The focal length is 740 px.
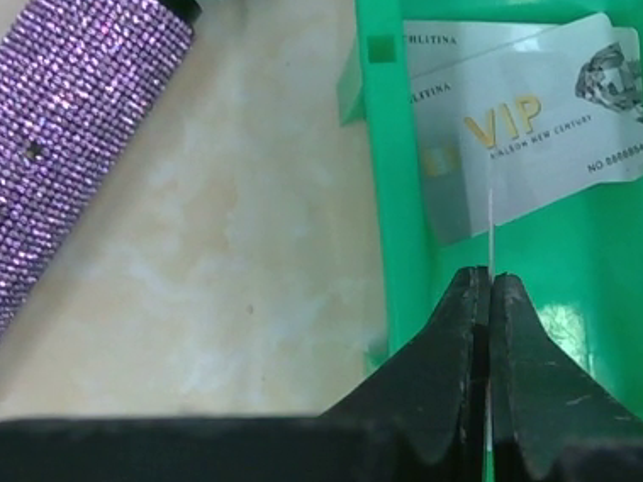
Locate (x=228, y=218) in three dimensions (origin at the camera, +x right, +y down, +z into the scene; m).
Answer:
(-0.029, -0.008, 0.251)

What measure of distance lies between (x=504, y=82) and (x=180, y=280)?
12.2cm

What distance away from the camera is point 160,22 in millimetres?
213

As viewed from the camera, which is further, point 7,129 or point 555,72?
point 555,72

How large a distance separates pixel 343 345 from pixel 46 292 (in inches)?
3.62

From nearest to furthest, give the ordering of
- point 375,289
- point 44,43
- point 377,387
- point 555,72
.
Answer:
point 377,387, point 44,43, point 555,72, point 375,289

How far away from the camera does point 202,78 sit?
251 mm

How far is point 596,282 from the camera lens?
254 millimetres

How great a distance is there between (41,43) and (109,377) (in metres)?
0.10

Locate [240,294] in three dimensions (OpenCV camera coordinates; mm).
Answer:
(-25, 17, 251)

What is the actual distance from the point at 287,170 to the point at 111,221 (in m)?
0.06

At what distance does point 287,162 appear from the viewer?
0.25 m

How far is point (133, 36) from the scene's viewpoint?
8.33 inches

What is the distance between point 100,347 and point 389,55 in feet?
0.44

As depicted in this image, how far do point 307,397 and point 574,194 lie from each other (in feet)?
0.38

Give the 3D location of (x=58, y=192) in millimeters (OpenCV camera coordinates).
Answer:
(-68, -13, 216)

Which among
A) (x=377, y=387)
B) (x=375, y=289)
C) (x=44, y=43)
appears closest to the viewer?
(x=377, y=387)

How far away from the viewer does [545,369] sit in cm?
9.0

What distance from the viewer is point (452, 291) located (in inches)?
5.10

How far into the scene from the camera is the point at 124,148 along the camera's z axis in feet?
0.75

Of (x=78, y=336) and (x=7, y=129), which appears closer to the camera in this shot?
(x=7, y=129)

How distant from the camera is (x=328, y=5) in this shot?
254 mm
